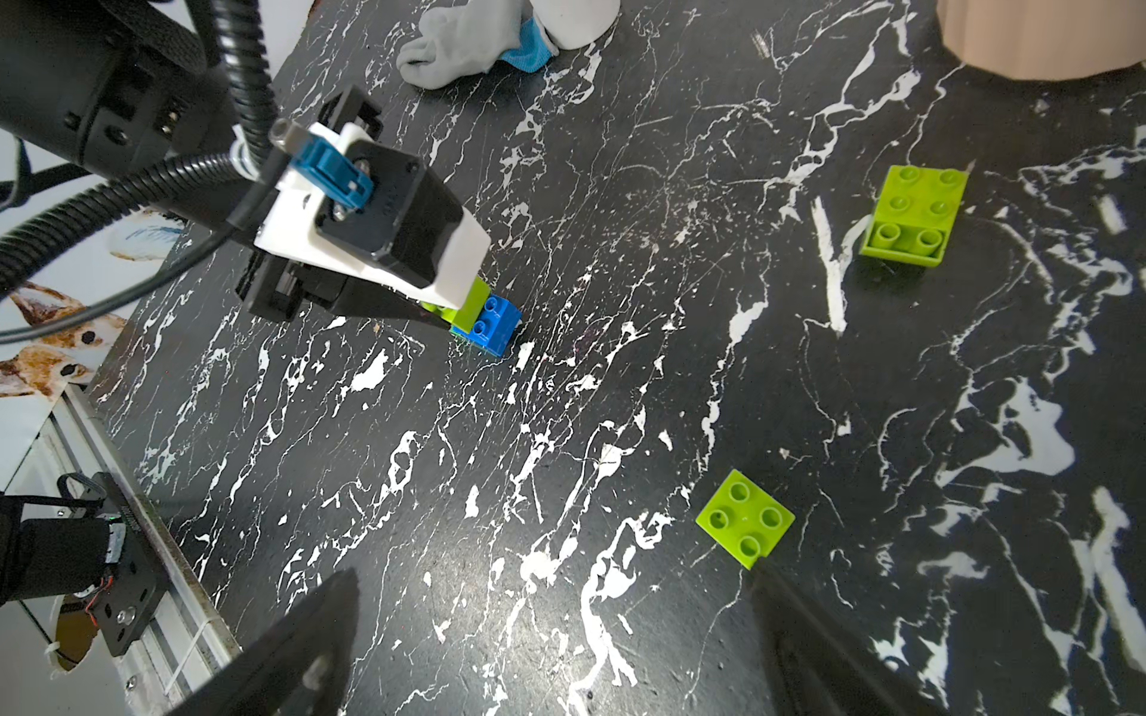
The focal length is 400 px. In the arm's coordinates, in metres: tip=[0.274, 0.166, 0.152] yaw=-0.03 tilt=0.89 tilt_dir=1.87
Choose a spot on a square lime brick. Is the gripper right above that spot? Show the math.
Square lime brick: at (746, 520)
Spot straight below the gripper: (657, 556)
Gap right in the picture ≈ 0.047 m
Gap up in the picture ≈ 0.016 m
Picture right, in the arm's axes = (cos(yaw), sin(yaw)) = (cos(-0.03), sin(-0.03)) = (1.000, -0.030)
Picture up, in the arm's axes = (-sin(yaw), cos(yaw)) = (0.030, 1.000)
Move = gap right * picture right + gap up * picture up = 0.047 * (1.000, -0.030) + 0.016 * (0.030, 1.000) = (0.047, 0.015) m
Goal = tip + move = (0.274, 0.166) + (0.047, 0.015) = (0.321, 0.181) m
Distance to move = sqrt(0.047^2 + 0.015^2) = 0.049 m
Lined up (within 0.02 m)? 0.049 >= 0.02, so no
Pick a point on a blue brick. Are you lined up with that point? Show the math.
Blue brick: at (491, 334)
Spot straight below the gripper: (657, 556)
Gap right in the picture ≈ -0.089 m
Gap up in the picture ≈ 0.121 m
Picture right, in the arm's axes = (cos(yaw), sin(yaw)) = (cos(-0.03), sin(-0.03)) = (1.000, -0.030)
Picture up, in the arm's axes = (-sin(yaw), cos(yaw)) = (0.030, 1.000)
Move = gap right * picture right + gap up * picture up = -0.089 * (1.000, -0.030) + 0.121 * (0.030, 1.000) = (-0.085, 0.124) m
Goal = tip + move = (0.274, 0.166) + (-0.085, 0.124) = (0.189, 0.290) m
Distance to move = sqrt((-0.085)^2 + 0.124^2) = 0.150 m
Lined up (within 0.02 m)? 0.150 >= 0.02, so no
